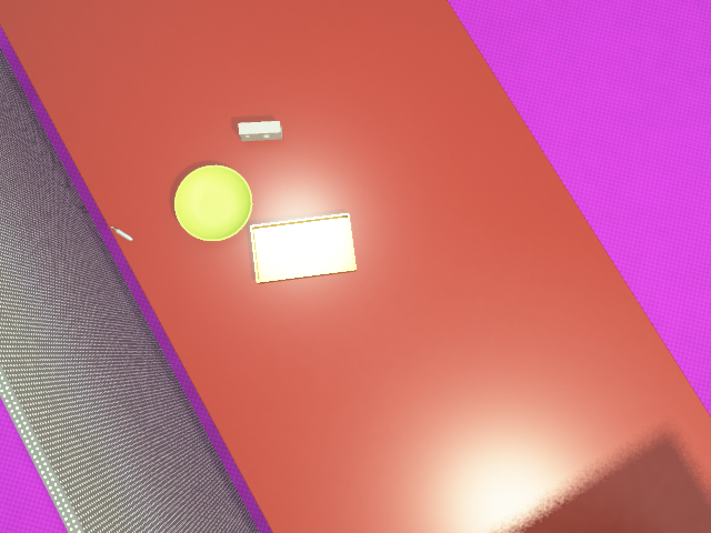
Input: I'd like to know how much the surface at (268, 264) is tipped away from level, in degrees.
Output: About 0 deg.
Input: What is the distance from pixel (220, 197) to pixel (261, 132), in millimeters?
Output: About 141 mm.
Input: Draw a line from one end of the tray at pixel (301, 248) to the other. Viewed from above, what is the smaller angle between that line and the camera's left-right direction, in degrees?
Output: About 8 deg.
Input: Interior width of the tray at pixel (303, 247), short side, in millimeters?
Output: About 98 mm.
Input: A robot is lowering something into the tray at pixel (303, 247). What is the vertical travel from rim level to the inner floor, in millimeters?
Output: About 21 mm.
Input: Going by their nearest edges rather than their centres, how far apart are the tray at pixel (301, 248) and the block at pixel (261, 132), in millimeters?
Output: About 161 mm.
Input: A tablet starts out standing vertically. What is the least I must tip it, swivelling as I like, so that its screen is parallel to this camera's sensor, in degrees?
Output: About 82 deg.
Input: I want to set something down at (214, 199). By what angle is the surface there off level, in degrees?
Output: About 0 deg.
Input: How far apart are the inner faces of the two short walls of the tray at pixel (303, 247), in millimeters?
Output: About 173 mm.
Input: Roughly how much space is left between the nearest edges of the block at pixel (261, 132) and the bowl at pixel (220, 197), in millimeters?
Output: About 62 mm.
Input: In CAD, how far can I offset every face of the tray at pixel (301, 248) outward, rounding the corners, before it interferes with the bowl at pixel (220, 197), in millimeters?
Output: About 9 mm.
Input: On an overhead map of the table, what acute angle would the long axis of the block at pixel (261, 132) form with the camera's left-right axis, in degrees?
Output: About 3 deg.
